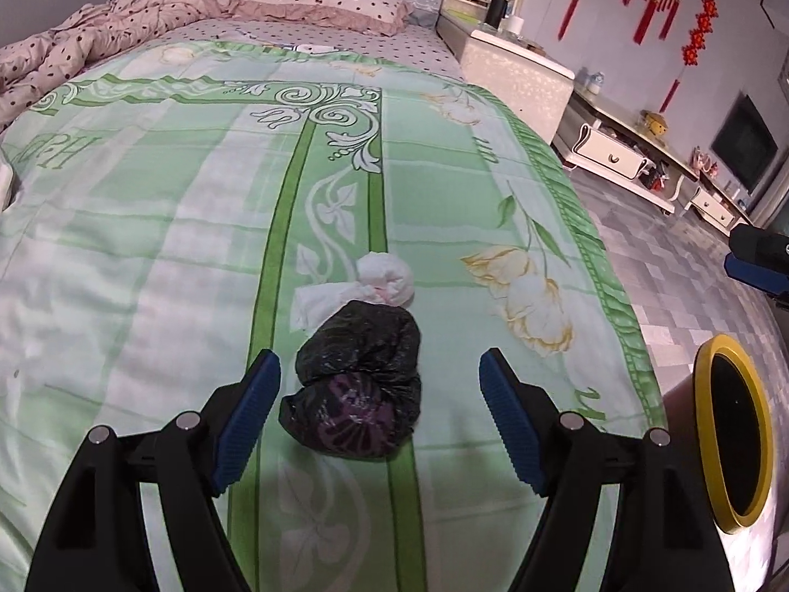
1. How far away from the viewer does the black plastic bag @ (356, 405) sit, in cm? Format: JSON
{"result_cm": 15}
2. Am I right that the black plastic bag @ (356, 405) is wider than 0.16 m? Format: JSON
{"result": false}
